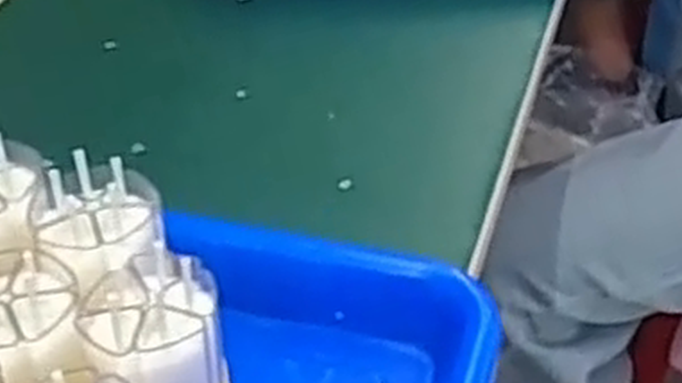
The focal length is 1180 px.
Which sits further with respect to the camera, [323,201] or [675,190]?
[675,190]

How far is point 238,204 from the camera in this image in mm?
535

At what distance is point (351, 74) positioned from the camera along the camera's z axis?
61.8 centimetres

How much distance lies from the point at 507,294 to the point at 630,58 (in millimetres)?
836

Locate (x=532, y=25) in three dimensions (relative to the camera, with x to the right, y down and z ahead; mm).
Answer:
(107, -92, 647)

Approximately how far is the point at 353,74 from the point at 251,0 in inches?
3.81

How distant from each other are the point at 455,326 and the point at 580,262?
1.462 ft

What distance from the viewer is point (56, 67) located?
24.45 inches

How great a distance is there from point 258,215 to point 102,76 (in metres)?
0.139

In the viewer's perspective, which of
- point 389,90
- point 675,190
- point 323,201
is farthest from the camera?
point 675,190

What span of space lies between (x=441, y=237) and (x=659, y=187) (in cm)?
36.9

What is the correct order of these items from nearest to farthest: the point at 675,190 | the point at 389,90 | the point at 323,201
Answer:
the point at 323,201
the point at 389,90
the point at 675,190

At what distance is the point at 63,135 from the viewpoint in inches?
22.49

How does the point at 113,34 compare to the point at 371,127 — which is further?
the point at 113,34

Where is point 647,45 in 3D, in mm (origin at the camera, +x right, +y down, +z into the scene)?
(409, -195, 1539)

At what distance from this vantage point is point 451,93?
0.601 m

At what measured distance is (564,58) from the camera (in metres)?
1.482

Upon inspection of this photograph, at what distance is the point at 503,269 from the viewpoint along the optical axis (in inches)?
32.59

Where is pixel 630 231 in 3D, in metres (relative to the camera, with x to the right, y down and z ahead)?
(0.206, 0.029, 0.825)

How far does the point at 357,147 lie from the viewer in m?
0.569

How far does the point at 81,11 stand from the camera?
665 mm

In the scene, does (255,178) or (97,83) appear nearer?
(255,178)

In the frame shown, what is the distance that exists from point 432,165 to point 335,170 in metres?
0.046
